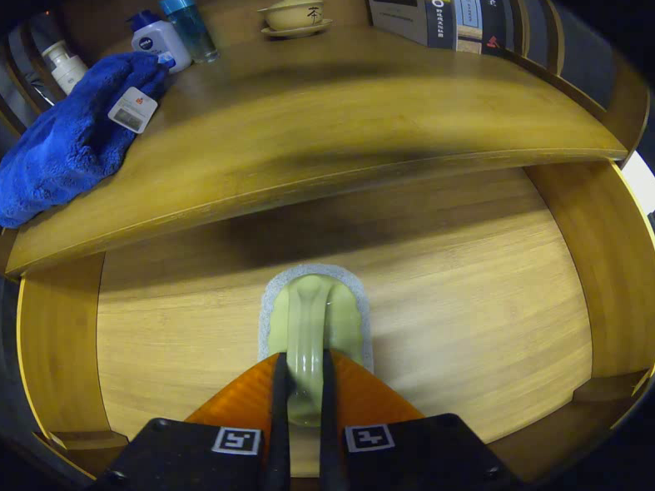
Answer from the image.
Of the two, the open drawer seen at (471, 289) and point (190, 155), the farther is the open drawer seen at (471, 289).
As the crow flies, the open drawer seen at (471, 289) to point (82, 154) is 28 centimeters.
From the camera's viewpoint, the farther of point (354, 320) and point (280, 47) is point (280, 47).
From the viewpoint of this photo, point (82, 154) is 9 centimeters away.
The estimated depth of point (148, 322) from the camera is 21 centimeters.
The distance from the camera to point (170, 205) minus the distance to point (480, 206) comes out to -12 centimeters.
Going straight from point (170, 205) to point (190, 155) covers 4 centimeters.
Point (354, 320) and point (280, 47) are 31 centimeters apart.
